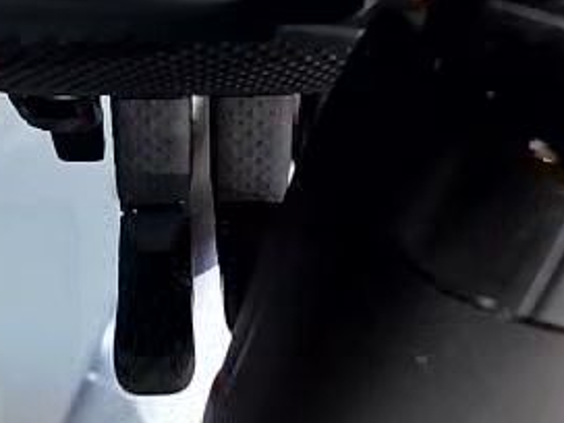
Find the distance between the point at [38, 81] and the camera. Give it in centimeters. Leave out the unit. 8.6
Find the distance between the point at [148, 245] and the camera. Give it in centimeters. Leave out the unit. 14.3
Find the distance between the point at [388, 343] and the camera. Give it in centimeters. Leave out the unit. 7.0
